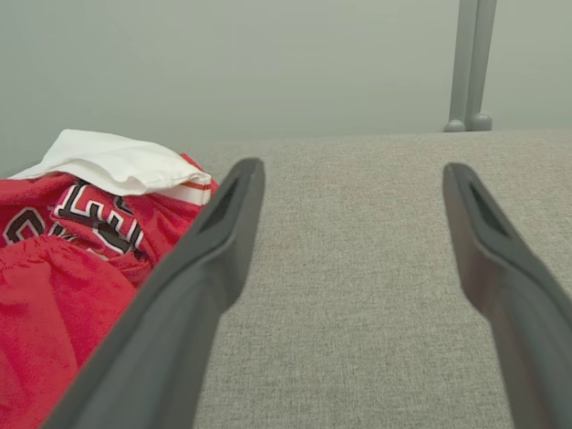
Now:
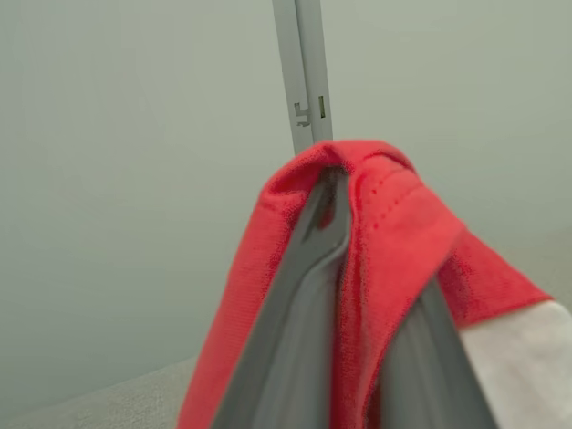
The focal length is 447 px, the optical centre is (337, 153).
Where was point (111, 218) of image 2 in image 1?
[304, 45]
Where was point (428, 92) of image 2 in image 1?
out of view
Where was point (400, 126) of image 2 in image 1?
[569, 16]
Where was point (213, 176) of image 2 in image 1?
[389, 26]
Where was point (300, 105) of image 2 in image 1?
out of view
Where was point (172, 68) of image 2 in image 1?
out of view
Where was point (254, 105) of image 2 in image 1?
out of view
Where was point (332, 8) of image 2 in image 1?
out of view
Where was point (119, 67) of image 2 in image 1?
out of view
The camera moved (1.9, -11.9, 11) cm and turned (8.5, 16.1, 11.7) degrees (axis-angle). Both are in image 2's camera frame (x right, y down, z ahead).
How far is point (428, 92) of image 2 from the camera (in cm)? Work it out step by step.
Same point in image 1: out of view, so can't triangulate
Depth by eye ≈ 72.7 cm
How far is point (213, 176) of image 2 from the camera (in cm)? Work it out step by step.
Same point in image 1: (389, 26)
Lens distortion: small
Corrected for the turn = (389, 26) rotated by (-8.5, -16.1, -11.7) degrees = (244, 99)
Disparity in y = 99 - 176 = -77 px
Pixels from centre = 99 - 153 = -54 px
Depth = (focal length × move down - pixels from centre × move ahead) / disparity = (447 × (-11.9) - (-54) × 11) / (-77) = (-5319.3 - (-594)) / (-77) = -4725.3 / (-77) = 61.4 cm
